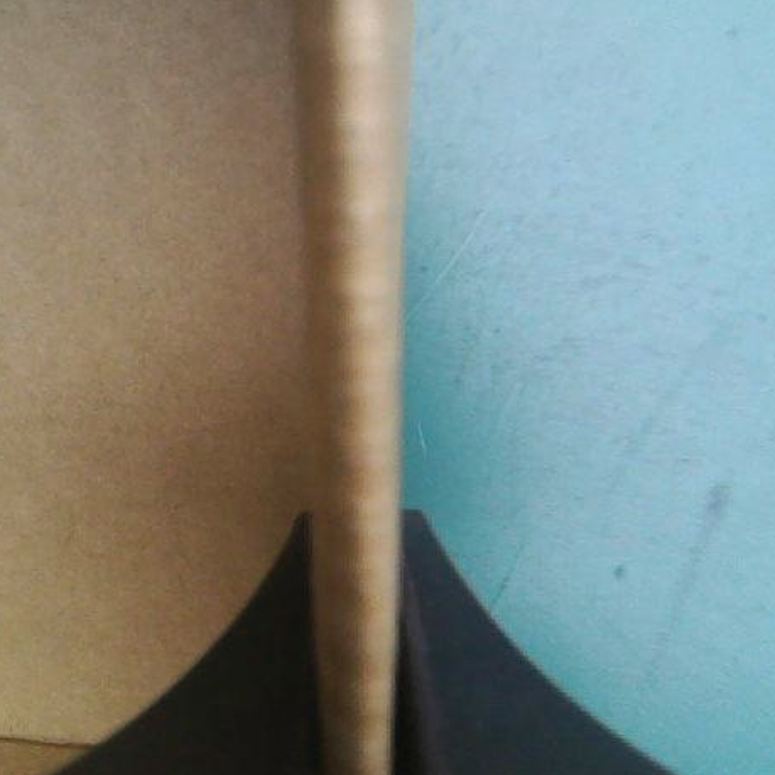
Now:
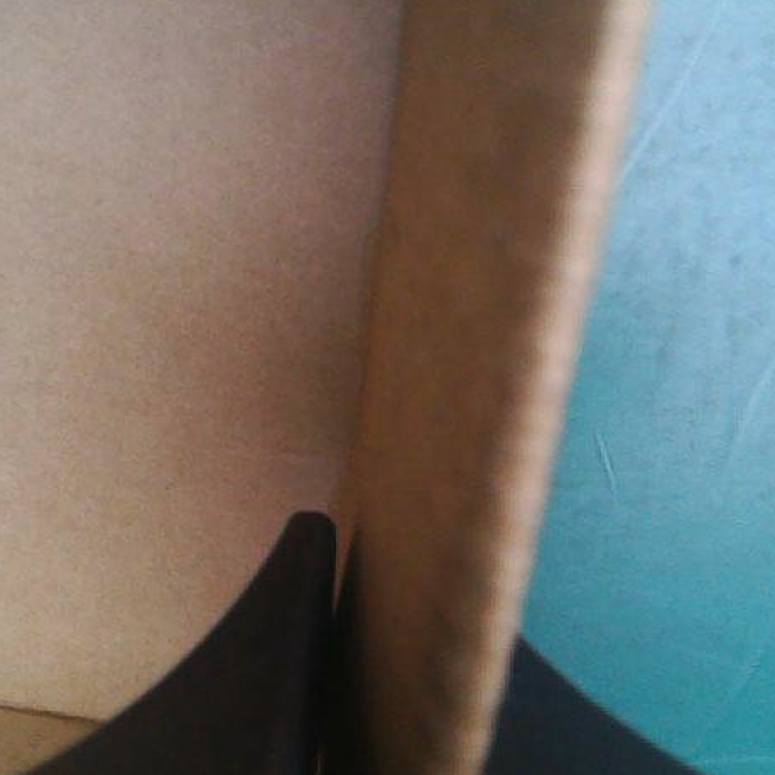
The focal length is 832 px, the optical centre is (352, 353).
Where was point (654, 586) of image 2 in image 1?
[450, 526]
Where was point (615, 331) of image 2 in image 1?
[432, 364]
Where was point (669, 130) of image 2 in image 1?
[462, 258]
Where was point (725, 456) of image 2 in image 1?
[491, 444]
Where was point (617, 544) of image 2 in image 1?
[429, 496]
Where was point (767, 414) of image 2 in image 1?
[514, 420]
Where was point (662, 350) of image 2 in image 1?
[457, 378]
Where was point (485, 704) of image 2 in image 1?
on the gripper
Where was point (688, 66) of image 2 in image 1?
[472, 227]
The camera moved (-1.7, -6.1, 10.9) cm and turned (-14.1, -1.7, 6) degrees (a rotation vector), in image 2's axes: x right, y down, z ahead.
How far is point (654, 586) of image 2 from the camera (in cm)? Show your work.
In image 1: (450, 526)
Lens distortion: small
Corrected for the turn = (450, 526) rotated by (14.1, 1.7, -6) degrees = (480, 307)
Parallax in y = 307 - 586 = -279 px
Pixels from centre = 307 - 353 = -46 px
Depth = (focal length * move down - pixels from centre * move ahead) / parallax = (832 * (-6.1) - (-46) * 10.9) / (-279) = (-5075.2 - (-501.4)) / (-279) = -4573.8 / (-279) = 16.4 cm
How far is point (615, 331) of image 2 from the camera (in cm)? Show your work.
In image 1: (432, 364)
Lens distortion: small
Corrected for the turn = (432, 364) rotated by (14.1, 1.7, -6) degrees = (450, 146)
Parallax in y = 146 - 331 = -185 px
Pixels from centre = 146 - 353 = -207 px
Depth = (focal length * move down - pixels from centre * move ahead) / parallax = (832 * (-6.1) - (-207) * 10.9) / (-185) = (-5075.2 - (-2256.3)) / (-185) = -2818.9 / (-185) = 15.2 cm
